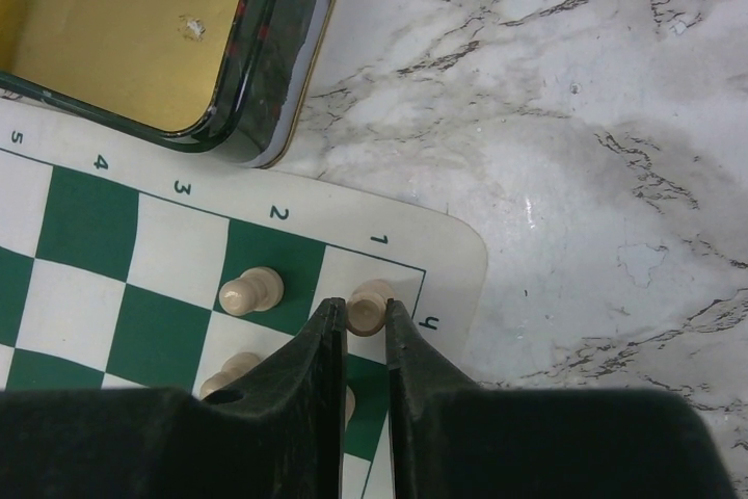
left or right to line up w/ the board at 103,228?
Left.
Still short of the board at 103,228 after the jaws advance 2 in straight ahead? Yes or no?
No.
